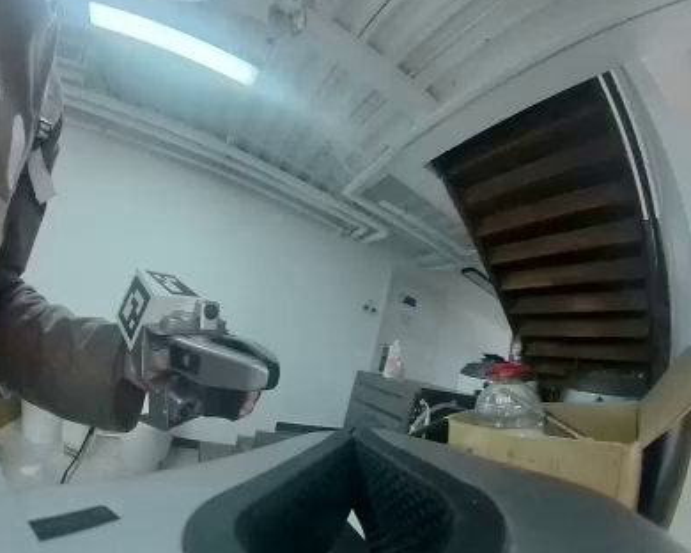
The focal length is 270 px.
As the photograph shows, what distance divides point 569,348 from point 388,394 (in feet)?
6.75

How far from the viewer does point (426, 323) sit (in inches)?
151.55

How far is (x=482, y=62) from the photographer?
4.237 feet

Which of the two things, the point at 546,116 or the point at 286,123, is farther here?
the point at 286,123

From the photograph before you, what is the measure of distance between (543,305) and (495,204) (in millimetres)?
1024

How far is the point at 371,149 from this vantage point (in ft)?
7.54

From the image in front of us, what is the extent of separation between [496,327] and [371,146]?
13.943ft

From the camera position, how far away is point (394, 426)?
3.754 feet

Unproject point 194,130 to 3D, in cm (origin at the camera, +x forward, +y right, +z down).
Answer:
(209.5, -134.2, -132.2)

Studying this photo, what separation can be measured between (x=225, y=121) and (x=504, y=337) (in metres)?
5.70

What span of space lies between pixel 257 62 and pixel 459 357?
15.026 feet

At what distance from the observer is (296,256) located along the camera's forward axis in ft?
9.57

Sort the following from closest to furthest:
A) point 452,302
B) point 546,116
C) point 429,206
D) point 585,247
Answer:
point 546,116 < point 585,247 < point 429,206 < point 452,302

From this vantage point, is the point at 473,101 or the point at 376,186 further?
the point at 376,186

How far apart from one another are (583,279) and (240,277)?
300.4 centimetres

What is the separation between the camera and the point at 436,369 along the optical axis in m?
3.89

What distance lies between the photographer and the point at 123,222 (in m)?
2.06

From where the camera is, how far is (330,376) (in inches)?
116.65

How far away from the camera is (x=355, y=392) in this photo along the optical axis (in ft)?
4.99

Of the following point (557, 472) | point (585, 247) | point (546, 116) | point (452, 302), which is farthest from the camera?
point (452, 302)

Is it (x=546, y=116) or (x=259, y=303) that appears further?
(x=259, y=303)

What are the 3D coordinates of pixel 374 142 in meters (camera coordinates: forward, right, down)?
(2.208, 0.247, -1.158)

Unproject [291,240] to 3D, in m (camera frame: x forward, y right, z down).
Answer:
(2.905, -0.589, -0.400)
